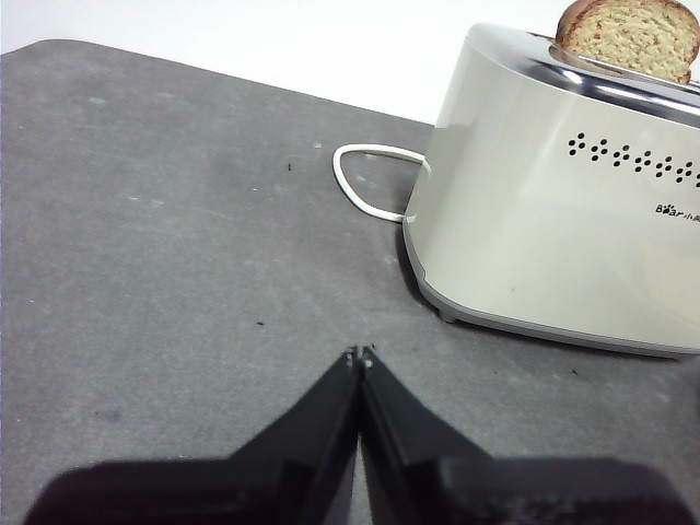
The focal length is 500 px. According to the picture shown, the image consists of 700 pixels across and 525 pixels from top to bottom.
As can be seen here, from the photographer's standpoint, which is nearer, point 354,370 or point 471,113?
point 354,370

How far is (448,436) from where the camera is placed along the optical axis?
85 millimetres

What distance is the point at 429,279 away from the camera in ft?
1.143

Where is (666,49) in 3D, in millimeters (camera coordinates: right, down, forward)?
(213, -147, 343)

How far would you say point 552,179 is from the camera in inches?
11.11

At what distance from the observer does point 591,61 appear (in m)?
0.308

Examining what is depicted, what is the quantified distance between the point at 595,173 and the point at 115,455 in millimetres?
281

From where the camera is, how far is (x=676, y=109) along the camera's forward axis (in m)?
0.261

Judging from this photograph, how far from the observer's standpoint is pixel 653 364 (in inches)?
14.90

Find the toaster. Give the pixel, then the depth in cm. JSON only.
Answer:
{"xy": [547, 219], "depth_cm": 29.6}

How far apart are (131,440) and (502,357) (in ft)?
0.765

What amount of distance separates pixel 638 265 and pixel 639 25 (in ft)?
0.536

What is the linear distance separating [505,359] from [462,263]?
2.95 inches

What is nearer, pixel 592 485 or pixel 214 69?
pixel 592 485

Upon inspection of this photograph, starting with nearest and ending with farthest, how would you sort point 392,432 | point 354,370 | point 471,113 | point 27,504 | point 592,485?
point 592,485 < point 392,432 < point 354,370 < point 27,504 < point 471,113

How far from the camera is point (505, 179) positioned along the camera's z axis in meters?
0.290

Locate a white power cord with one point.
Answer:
(358, 201)

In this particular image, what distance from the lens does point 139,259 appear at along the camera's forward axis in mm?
331

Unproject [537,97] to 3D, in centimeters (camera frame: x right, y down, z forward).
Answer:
(9.5, -8.8, 26.4)
